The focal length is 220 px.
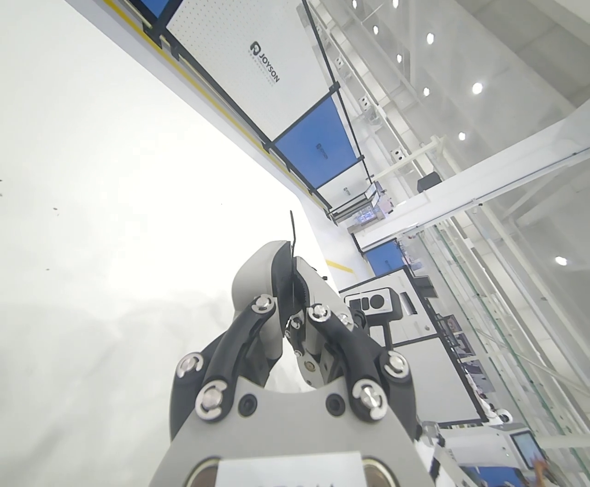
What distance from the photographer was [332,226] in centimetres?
391.8

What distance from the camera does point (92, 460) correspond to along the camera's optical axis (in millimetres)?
115

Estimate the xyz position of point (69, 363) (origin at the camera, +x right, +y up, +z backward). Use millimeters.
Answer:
(-141, -67, -127)

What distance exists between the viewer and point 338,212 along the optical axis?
4093 millimetres

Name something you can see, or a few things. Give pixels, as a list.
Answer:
- thin black zip tie (293, 230)

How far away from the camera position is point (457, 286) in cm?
461.1

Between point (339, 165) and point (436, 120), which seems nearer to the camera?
point (339, 165)

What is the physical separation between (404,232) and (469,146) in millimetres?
2201

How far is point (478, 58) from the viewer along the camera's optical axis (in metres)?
3.226

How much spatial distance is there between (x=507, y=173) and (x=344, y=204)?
2315mm

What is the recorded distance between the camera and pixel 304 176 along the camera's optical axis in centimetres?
329.0

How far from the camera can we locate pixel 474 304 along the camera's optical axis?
438.7cm

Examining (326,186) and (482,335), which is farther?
(482,335)

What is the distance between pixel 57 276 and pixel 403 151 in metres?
6.072

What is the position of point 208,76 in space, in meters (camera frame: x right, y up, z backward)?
(-0.793, 1.706, -1.933)

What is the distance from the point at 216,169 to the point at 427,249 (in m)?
5.730

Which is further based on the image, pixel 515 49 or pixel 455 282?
pixel 455 282

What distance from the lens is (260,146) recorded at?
8.556 ft
